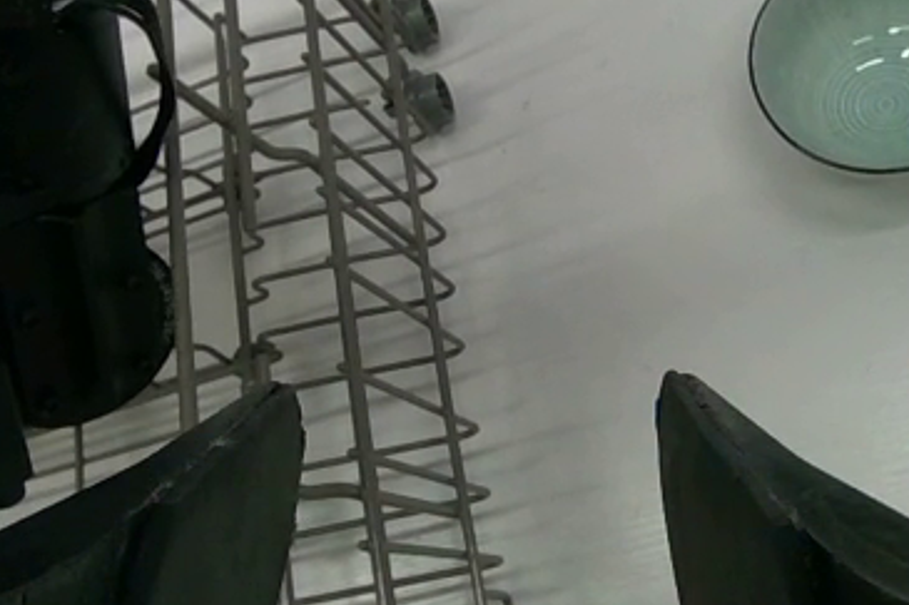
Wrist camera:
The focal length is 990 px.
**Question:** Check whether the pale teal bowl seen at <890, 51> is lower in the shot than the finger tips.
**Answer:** no

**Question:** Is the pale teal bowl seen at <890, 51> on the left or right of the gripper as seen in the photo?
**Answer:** right

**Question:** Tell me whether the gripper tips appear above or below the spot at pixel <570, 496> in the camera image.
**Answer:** above

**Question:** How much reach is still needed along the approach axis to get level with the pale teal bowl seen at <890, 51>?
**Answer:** 0.279 meters

